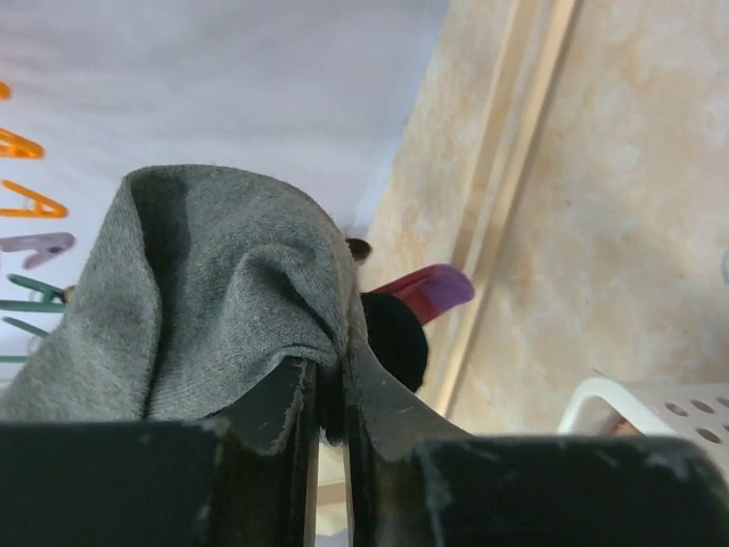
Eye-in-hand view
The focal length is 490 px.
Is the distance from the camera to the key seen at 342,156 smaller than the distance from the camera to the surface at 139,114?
I don't see a key.
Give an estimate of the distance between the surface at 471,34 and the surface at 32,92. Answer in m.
Estimated: 0.423 m.
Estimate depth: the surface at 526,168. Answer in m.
Estimated at 0.374 m.
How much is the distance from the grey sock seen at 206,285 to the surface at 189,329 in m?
Roughly 0.013 m in a straight line.
